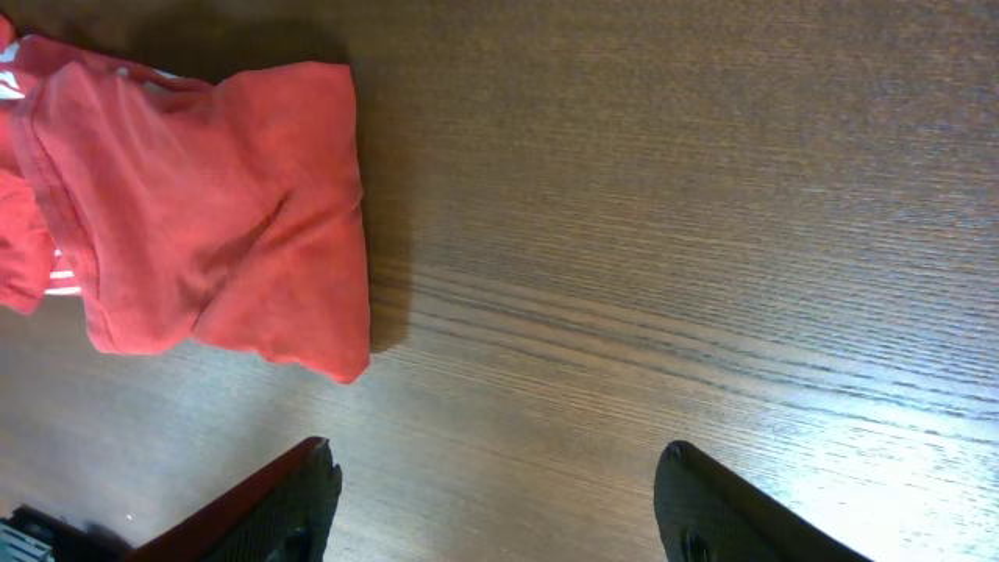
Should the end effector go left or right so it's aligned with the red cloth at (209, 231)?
left
